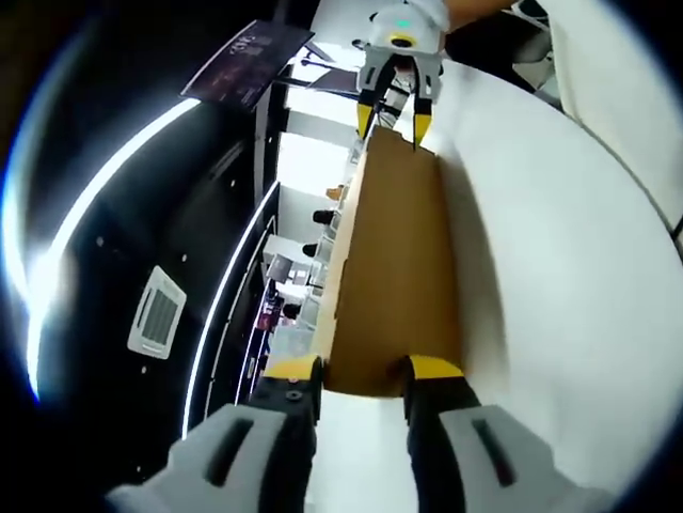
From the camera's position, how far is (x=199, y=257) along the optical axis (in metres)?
2.90

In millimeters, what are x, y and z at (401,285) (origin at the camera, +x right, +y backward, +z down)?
(29, -145, 17)

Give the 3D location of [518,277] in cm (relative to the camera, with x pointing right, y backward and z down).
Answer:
(10.0, -11.4, 1.1)

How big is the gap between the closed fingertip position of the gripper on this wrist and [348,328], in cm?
1.5

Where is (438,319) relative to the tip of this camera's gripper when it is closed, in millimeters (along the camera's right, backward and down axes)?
(59, -24, -8)

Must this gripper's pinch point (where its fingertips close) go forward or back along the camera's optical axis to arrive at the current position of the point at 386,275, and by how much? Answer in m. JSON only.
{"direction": "forward", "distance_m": 0.020}

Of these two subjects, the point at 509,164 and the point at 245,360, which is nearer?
the point at 509,164

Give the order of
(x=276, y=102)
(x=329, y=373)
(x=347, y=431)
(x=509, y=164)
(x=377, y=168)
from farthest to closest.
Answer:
(x=276, y=102)
(x=347, y=431)
(x=377, y=168)
(x=509, y=164)
(x=329, y=373)

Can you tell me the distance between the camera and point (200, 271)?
3.00 meters

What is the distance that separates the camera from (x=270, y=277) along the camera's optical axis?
3544 millimetres

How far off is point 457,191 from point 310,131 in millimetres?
5283

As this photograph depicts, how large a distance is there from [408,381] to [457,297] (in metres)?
0.10

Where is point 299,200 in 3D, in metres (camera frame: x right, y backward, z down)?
(-1.619, -5.910, -1.629)

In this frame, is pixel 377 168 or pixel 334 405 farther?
pixel 334 405

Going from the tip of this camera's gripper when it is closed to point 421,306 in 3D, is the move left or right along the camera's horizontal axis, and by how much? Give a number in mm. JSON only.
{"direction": "right", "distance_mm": 45}

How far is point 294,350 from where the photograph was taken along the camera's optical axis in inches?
43.71

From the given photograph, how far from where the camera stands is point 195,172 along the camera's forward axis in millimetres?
2321

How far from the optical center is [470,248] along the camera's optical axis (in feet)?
0.56

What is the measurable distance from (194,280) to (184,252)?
0.58 meters

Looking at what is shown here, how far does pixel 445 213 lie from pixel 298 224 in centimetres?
670.5

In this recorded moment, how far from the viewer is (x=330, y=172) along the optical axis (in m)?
5.17

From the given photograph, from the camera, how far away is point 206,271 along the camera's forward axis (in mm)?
3202

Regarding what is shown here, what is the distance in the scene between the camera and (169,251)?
6.983 ft

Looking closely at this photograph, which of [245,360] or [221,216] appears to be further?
[245,360]

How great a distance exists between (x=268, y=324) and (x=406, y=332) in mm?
3657

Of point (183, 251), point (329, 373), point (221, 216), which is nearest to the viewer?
point (329, 373)

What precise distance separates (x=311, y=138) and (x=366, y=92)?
522.6cm
